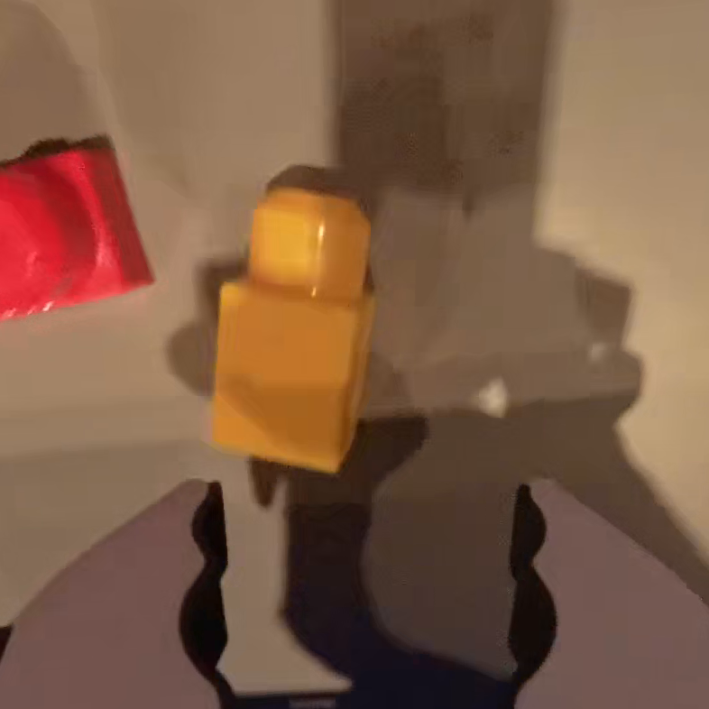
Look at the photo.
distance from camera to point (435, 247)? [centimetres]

19.2 cm

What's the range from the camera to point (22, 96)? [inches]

8.0 in

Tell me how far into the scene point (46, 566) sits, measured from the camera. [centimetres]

22.6 cm

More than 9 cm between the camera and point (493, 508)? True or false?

true

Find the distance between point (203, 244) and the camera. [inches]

7.9 in

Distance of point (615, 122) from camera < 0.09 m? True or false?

false

